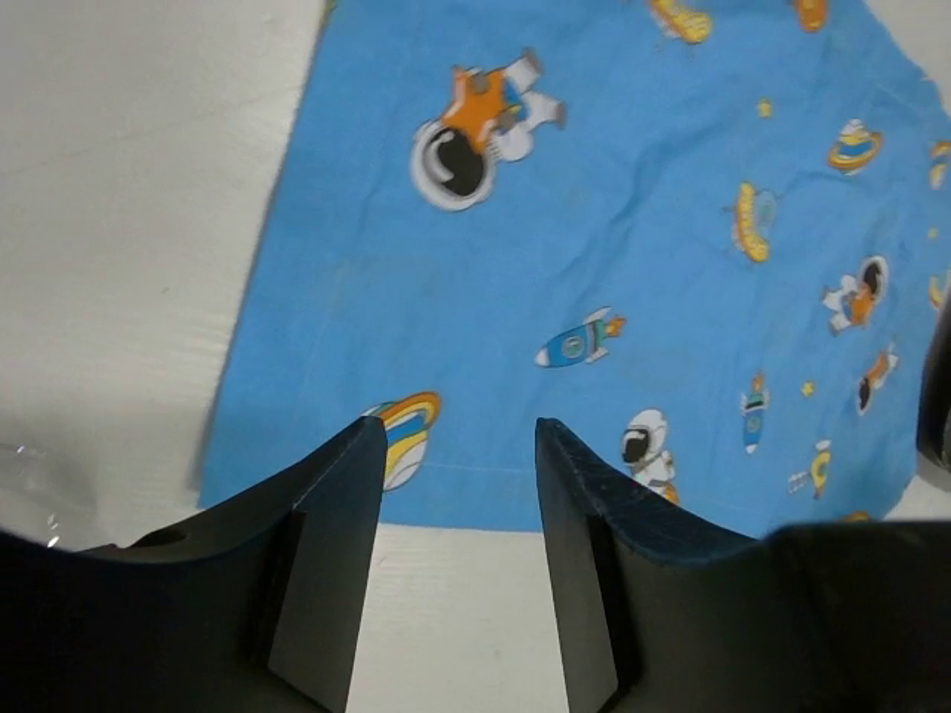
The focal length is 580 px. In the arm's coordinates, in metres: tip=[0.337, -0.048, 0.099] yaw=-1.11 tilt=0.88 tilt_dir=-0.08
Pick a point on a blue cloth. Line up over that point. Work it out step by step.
Blue cloth: at (678, 251)
Going straight down, the gripper lands at: (341, 375)
Error right in the picture ≈ 0.188 m
Error up in the picture ≈ 0.048 m
Picture right, in the arm's axes = (cos(yaw), sin(yaw)) = (cos(-1.11), sin(-1.11)) = (0.445, -0.896)
Picture up, in the arm's axes = (-sin(yaw), cos(yaw)) = (0.896, 0.445)
Move = error right · picture right + error up · picture up = 0.188 · (0.445, -0.896) + 0.048 · (0.896, 0.445) = (0.127, -0.147) m
Target = tip + move = (0.337, -0.048) + (0.127, -0.147) = (0.464, -0.195) m
Distance to move = √(0.127² + (-0.147)²) = 0.194 m
Lined up already (within 0.02 m)? 0.194 ≥ 0.02, so no
